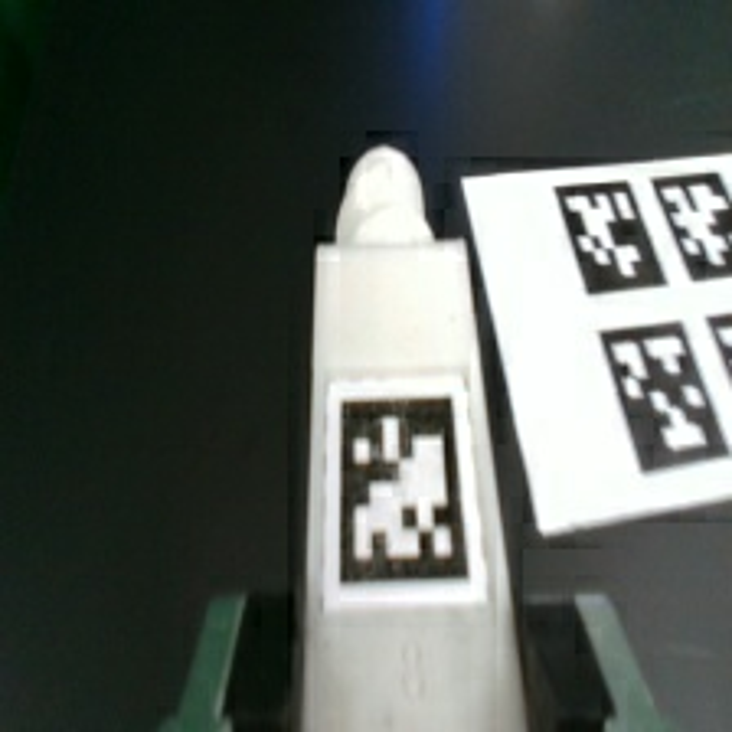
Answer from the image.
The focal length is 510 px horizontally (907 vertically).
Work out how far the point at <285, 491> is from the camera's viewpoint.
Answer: Approximately 214 millimeters.
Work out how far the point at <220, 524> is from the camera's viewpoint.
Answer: Approximately 206 millimeters.
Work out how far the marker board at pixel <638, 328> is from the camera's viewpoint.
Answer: Approximately 262 millimeters.
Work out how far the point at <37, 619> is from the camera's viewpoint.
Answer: Approximately 188 millimeters.
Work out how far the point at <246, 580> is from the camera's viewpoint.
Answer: Approximately 200 millimeters.
